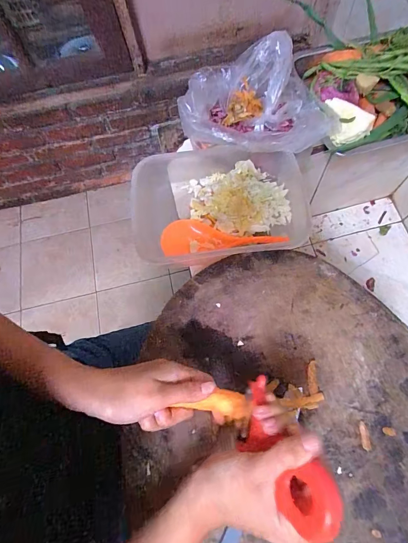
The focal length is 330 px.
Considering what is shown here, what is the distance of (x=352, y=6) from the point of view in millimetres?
865

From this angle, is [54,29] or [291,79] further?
[54,29]

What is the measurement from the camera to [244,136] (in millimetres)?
469

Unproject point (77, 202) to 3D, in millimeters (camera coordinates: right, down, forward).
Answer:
(-549, -307, 1419)

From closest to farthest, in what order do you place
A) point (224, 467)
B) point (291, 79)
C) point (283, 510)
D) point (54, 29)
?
point (283, 510) → point (224, 467) → point (291, 79) → point (54, 29)

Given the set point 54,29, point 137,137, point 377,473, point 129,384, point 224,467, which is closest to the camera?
point 224,467

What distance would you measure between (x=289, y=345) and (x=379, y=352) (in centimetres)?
10.7

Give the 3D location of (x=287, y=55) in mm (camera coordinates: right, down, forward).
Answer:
(128, -331, 464)

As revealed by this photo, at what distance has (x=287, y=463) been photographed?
0.219 metres

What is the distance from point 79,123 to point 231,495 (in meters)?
1.163

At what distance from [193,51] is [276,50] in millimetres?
677

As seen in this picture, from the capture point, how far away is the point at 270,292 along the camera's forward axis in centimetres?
42.3

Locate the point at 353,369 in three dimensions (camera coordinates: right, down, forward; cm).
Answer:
(17.6, 11.3, 38.8)

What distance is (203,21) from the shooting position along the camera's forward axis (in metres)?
0.962

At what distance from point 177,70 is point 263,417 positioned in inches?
43.37

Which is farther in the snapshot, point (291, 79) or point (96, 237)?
point (96, 237)

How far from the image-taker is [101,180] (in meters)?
1.377

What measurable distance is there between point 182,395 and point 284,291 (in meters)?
0.198

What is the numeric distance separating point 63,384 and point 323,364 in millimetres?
279

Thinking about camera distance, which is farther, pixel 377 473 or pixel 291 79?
pixel 291 79

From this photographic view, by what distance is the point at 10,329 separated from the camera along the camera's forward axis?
1.009ft

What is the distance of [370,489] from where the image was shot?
35.1cm

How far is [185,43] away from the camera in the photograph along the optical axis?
1.000m
